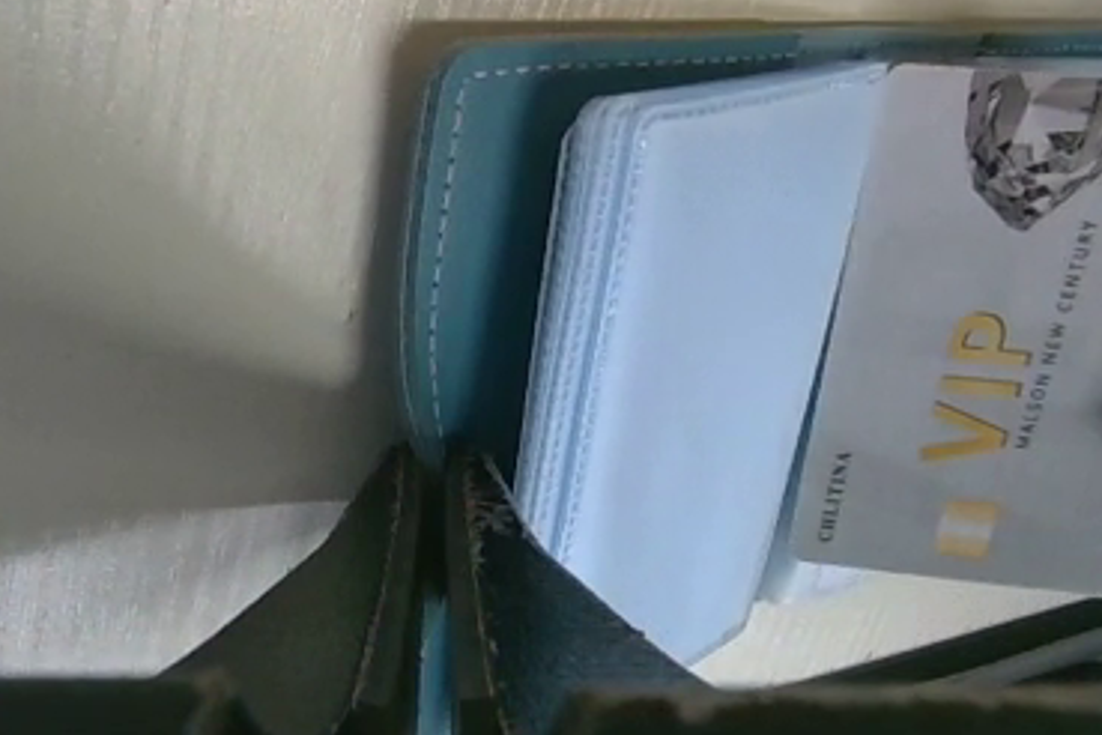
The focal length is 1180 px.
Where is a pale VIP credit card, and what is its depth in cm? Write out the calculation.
Pixel: (1052, 228)
Opposite edges: (981, 577), (1095, 76)
Apparent size = sqrt((1095 - 981)^2 + (577 - 76)^2) = 514 px
True size: about 7.7 cm
Distance from the camera = focal length * true size / apparent size = 1180 * 7.7 / 514 = 17.7 cm
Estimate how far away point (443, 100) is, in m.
0.122
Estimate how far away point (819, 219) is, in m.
0.155
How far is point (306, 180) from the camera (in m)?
0.122
